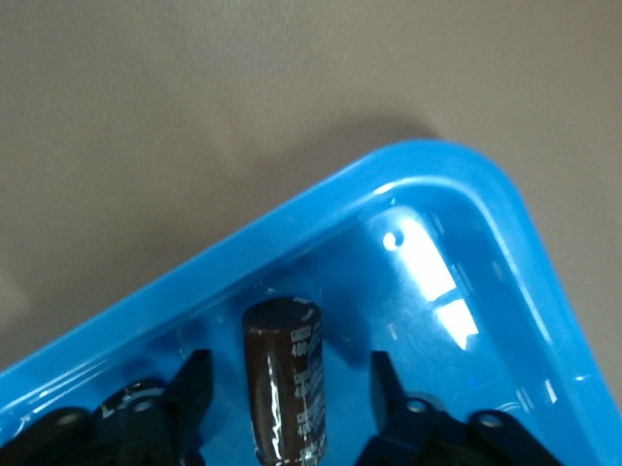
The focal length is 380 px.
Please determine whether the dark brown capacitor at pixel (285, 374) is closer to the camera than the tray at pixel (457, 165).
no

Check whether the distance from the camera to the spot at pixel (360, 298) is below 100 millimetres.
no

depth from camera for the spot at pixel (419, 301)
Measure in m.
approx. 0.156 metres

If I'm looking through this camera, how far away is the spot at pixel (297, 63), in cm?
approx. 13.6 centimetres

